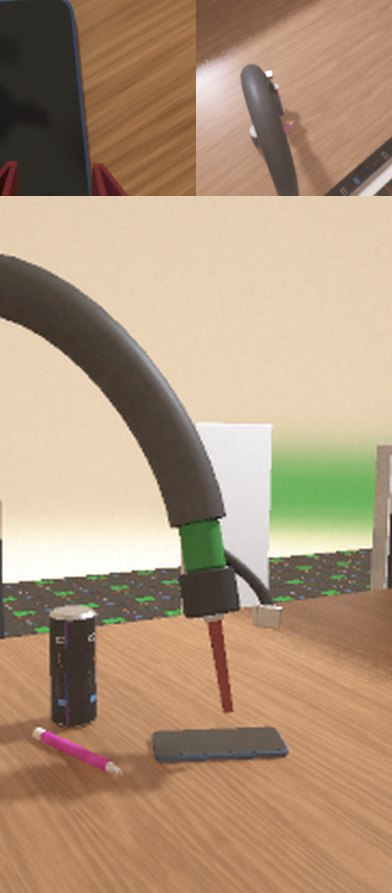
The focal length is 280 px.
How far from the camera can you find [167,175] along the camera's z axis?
0.163 m

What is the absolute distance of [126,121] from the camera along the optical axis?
0.149 metres

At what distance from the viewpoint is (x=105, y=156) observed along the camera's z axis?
148mm

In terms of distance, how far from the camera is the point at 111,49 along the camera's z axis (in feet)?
0.459

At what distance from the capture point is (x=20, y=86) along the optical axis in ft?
0.388

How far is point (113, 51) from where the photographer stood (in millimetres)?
141

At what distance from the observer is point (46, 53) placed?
0.120m
